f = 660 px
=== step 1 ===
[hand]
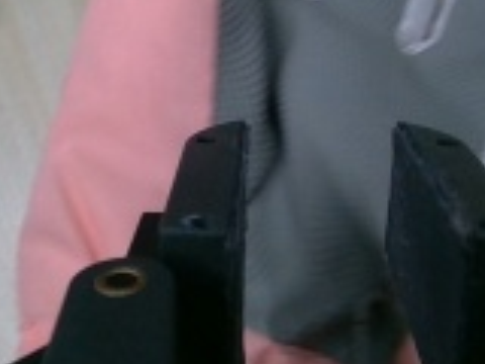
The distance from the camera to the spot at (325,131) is 14.8 centimetres.
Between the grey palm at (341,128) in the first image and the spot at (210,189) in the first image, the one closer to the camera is the spot at (210,189) in the first image.
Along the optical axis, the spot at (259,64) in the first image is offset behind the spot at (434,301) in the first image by 7.5 centimetres.
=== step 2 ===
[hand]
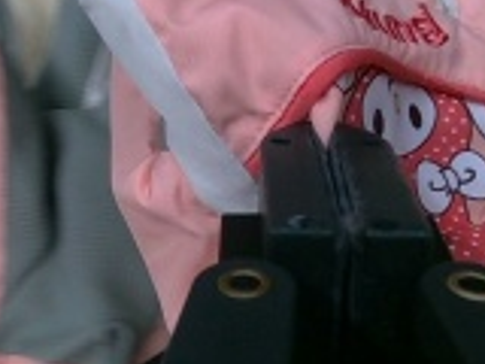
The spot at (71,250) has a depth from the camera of 21.4 centimetres.
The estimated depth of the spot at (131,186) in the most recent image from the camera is 13.2 centimetres.
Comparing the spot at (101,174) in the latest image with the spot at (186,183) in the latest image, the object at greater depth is the spot at (101,174) in the latest image.
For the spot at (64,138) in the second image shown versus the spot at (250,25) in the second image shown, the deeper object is the spot at (64,138) in the second image shown.
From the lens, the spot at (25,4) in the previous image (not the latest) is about 21.1 centimetres away.
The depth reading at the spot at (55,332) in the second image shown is 20.3 centimetres.
